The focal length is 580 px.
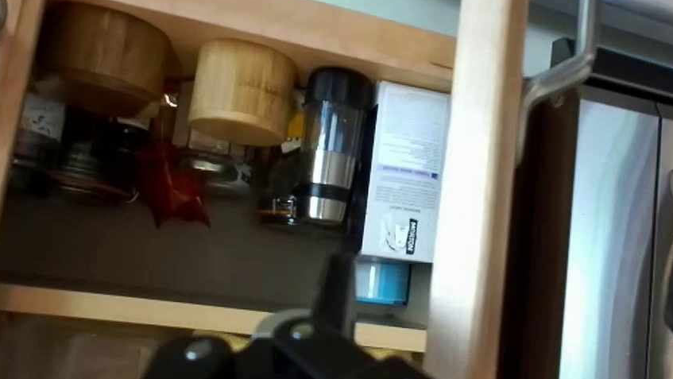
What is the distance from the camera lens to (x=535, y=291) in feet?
1.40

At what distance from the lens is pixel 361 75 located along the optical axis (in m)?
0.54

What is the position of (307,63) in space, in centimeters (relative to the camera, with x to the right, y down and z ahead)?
(-2.4, -11.3, 54.3)

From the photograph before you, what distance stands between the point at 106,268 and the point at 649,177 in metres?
0.59

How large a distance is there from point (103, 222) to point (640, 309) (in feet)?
1.93

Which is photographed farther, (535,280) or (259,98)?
(259,98)

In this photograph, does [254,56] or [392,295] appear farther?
[392,295]

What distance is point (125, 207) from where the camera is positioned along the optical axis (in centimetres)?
72.6

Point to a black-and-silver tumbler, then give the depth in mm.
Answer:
(330, 161), 535 mm

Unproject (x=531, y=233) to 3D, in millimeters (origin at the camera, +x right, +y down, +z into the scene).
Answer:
(153, 34, 440)

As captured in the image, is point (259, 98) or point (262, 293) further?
point (262, 293)

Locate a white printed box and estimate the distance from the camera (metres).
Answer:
(408, 161), 0.545 metres

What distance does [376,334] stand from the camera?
0.54m

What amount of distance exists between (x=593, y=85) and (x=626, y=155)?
0.207ft

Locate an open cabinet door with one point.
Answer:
(477, 201)

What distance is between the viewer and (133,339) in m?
0.55

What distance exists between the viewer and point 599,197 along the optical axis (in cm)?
41.9

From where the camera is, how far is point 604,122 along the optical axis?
0.43m

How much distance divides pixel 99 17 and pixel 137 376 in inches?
12.19

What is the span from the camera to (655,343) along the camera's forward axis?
405 millimetres
